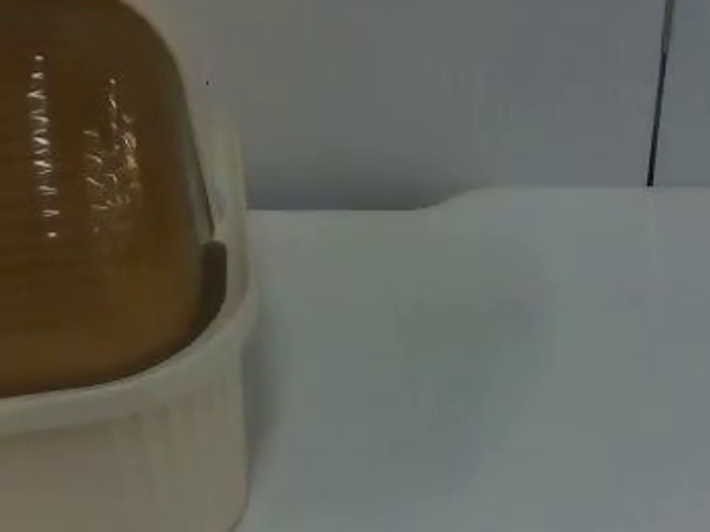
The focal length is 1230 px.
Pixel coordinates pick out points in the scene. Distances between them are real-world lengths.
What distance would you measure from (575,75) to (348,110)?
14.6 cm

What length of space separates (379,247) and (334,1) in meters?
0.15

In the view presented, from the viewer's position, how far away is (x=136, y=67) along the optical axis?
0.51 meters

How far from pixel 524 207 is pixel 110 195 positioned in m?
0.38

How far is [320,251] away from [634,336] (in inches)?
8.15

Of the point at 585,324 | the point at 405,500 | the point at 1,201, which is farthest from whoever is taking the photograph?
the point at 585,324

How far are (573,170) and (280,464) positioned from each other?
31.4cm

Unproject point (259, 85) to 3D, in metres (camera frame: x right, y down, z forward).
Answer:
(-0.062, -0.117, 0.811)

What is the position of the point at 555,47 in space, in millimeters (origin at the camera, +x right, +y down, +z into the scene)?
(123, -134, 774)

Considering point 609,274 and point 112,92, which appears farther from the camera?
point 609,274

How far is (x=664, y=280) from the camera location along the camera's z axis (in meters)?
0.74

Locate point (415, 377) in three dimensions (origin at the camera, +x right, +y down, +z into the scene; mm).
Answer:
(34, 62, 680)

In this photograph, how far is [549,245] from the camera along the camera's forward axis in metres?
0.78

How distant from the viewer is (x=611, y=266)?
0.75m

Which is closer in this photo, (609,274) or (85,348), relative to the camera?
(85,348)

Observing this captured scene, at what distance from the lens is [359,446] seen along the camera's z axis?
638 mm

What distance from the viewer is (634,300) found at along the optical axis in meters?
0.72

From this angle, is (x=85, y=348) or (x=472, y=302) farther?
(x=472, y=302)

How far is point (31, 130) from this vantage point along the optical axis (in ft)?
1.60

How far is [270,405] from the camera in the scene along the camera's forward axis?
2.195 feet

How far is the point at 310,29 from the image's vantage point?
0.78m

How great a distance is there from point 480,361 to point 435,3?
8.97 inches

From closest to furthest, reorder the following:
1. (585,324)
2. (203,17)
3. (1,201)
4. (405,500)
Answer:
1. (1,201)
2. (405,500)
3. (585,324)
4. (203,17)
